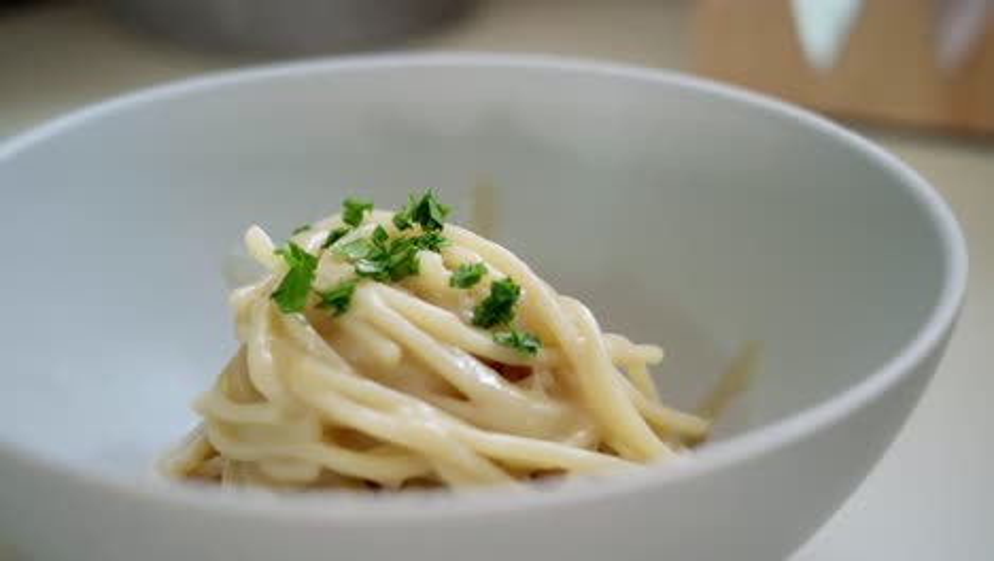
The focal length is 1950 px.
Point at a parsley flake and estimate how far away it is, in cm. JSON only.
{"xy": [294, 279], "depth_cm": 34.8}
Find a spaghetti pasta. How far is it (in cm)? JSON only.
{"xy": [419, 368], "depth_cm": 34.8}
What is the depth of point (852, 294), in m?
0.367
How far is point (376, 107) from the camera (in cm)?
42.5
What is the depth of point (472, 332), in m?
0.349
